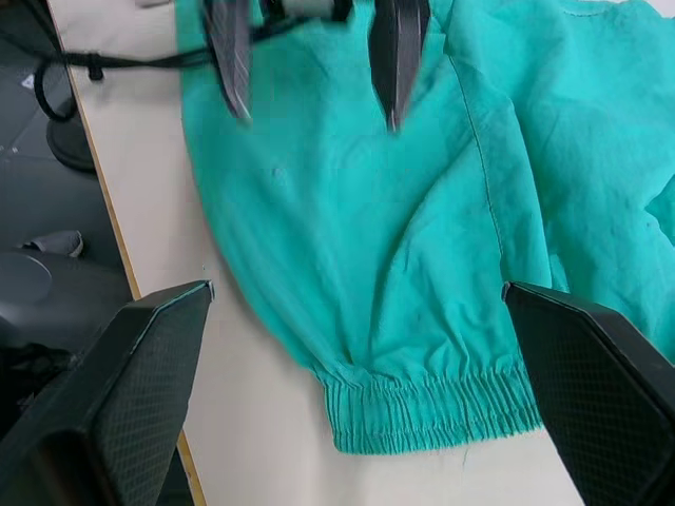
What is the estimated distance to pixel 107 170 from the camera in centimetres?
25.4

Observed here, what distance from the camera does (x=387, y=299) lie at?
0.625 ft

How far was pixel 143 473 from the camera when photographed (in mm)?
65

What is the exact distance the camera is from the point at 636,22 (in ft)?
0.91

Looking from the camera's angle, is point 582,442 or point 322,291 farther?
point 322,291

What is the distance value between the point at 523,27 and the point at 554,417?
10.96 inches

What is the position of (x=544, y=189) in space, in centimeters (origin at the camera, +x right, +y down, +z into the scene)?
(10.5, -3.1, 20.8)

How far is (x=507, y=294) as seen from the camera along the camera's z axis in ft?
0.33

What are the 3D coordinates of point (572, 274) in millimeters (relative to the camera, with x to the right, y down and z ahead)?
(110, 12, 191)

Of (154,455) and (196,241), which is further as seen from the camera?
(196,241)

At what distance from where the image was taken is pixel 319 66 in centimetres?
25.9

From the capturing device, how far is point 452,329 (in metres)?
0.18

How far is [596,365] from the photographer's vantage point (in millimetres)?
67

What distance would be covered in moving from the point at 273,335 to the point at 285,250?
1.68 inches

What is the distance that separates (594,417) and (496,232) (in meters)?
0.15

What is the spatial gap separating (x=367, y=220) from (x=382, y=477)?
0.12m

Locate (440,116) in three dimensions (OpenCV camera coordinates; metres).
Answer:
(0.061, -0.079, 0.245)

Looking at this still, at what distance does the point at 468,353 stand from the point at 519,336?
0.09 m

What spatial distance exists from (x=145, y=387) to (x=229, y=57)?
10.1 cm

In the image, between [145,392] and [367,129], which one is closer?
[145,392]

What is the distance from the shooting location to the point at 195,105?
0.26m
